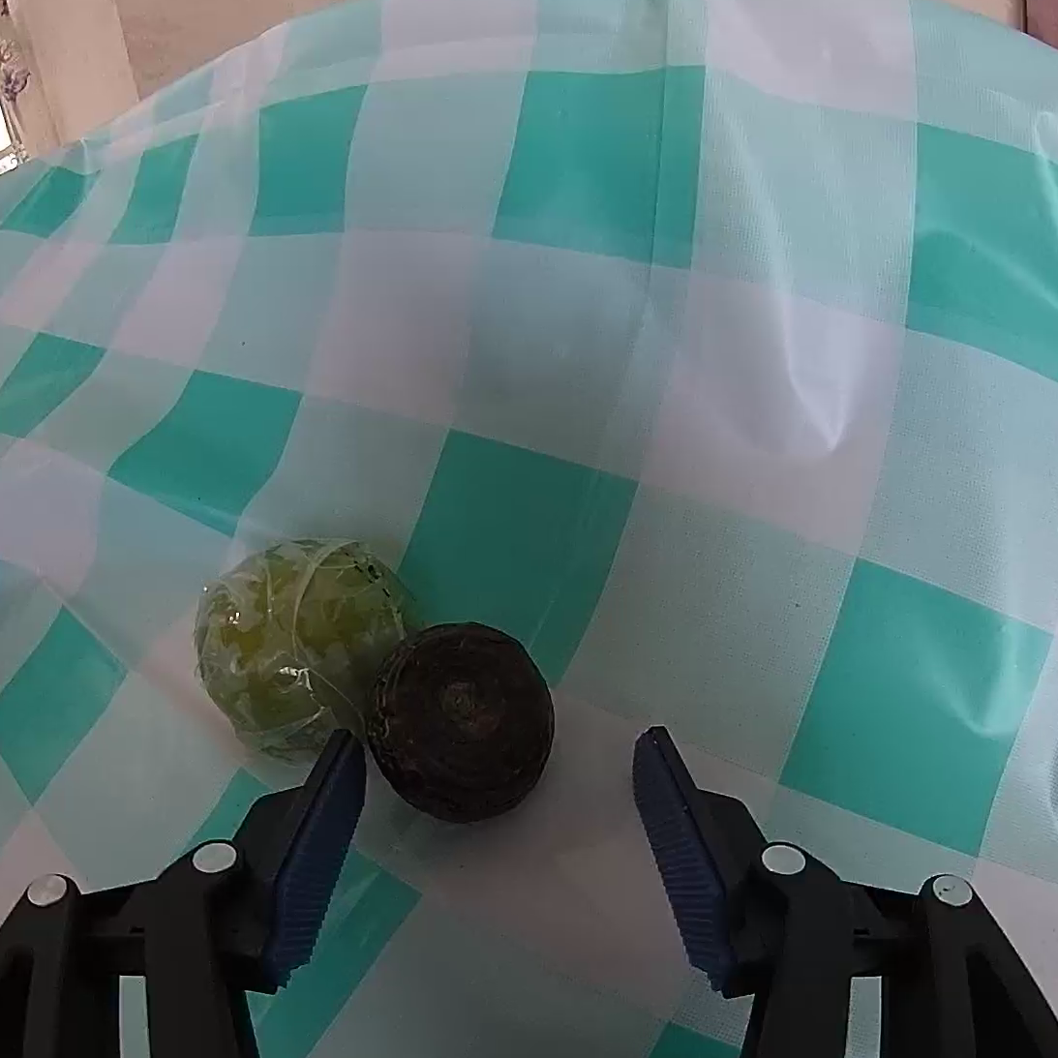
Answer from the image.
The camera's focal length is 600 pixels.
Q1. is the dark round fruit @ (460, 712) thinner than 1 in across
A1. no

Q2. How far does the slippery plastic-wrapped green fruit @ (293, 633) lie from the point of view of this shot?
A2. approx. 4.8 in

